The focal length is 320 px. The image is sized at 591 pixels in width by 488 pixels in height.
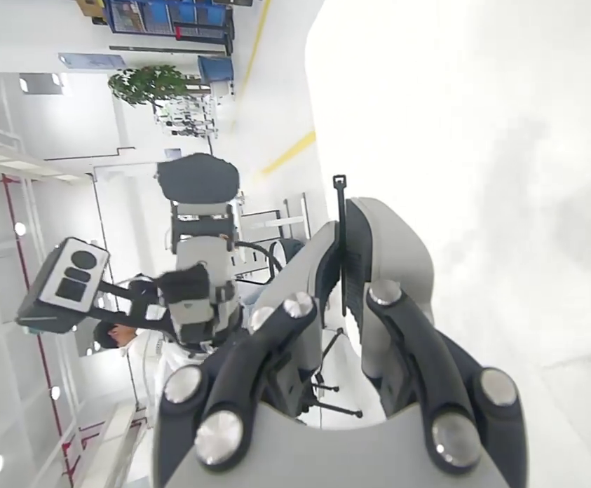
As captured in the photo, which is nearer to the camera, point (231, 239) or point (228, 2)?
point (231, 239)

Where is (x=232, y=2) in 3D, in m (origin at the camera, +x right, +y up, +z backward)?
(-0.660, 2.607, -3.281)

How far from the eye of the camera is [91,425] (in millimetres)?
6301

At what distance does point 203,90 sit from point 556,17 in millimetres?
5878

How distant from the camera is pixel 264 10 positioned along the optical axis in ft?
9.98

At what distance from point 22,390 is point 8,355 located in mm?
578

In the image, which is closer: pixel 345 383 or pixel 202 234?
pixel 202 234

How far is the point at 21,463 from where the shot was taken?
556.5 cm

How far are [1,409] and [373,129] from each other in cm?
707.2

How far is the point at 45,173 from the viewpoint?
636.5cm

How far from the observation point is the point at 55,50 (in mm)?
4289

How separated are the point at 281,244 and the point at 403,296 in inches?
119.47

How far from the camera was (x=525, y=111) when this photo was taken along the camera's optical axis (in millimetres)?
189

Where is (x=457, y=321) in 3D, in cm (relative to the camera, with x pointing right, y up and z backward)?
(16.2, -7.7, -29.6)

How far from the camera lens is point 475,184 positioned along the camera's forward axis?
0.24 meters

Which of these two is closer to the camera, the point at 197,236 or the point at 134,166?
the point at 197,236

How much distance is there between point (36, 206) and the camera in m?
6.65

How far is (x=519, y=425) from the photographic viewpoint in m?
0.06

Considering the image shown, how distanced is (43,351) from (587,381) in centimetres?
746.5

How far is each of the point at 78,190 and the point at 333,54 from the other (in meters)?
7.52

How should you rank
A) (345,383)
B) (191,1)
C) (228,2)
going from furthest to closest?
(191,1)
(228,2)
(345,383)

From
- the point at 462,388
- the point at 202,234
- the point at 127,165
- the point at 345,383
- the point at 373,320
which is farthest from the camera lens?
the point at 127,165

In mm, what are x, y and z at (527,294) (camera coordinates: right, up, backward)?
(176, -38, -215)
